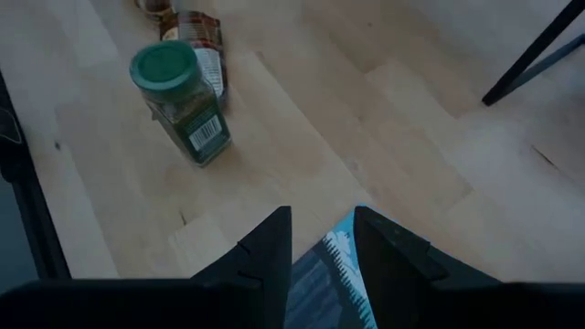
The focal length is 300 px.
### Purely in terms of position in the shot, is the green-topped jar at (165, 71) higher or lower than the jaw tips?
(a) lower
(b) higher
b

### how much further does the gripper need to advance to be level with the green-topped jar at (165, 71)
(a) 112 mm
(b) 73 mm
a

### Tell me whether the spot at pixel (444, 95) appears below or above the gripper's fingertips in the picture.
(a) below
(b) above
b

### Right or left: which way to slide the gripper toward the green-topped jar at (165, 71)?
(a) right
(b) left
b

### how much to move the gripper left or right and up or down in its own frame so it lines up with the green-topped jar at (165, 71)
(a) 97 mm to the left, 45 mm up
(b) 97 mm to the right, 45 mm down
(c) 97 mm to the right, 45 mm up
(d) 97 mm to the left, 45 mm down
a

